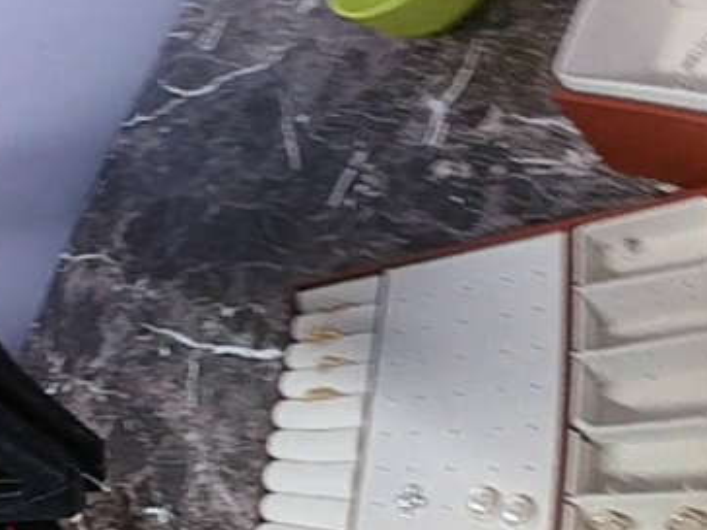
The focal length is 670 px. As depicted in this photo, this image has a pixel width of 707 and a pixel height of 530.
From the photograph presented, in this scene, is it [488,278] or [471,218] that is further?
[471,218]

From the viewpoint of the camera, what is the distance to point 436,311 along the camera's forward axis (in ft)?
0.89

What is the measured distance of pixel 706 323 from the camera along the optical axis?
0.664 feet

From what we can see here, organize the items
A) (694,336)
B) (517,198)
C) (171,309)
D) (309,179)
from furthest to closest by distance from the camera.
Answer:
(171,309) → (309,179) → (517,198) → (694,336)

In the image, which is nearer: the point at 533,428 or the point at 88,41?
the point at 533,428

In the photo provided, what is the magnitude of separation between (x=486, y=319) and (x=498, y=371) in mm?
23

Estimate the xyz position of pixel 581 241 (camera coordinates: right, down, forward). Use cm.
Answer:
(8.4, -0.9, 23.7)

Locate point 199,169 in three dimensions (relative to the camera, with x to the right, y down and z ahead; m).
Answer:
(-0.124, -0.077, 0.524)

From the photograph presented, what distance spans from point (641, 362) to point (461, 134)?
16.3 centimetres

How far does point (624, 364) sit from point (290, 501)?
158mm

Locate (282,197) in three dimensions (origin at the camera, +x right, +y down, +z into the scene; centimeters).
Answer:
(-4.5, -4.4, 42.4)

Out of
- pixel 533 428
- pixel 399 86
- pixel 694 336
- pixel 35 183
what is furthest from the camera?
pixel 35 183

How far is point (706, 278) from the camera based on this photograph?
0.20 metres

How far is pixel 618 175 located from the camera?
26.1 centimetres

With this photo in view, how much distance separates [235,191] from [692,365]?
1.117ft

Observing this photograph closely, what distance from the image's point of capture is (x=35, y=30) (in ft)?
2.19

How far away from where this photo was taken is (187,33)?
26.74 inches

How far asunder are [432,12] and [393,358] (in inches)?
7.35

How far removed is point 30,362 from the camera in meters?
0.64

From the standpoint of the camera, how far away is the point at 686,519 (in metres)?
0.18

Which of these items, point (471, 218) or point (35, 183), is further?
point (35, 183)

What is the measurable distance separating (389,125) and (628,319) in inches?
7.70

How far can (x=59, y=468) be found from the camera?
0.15 meters
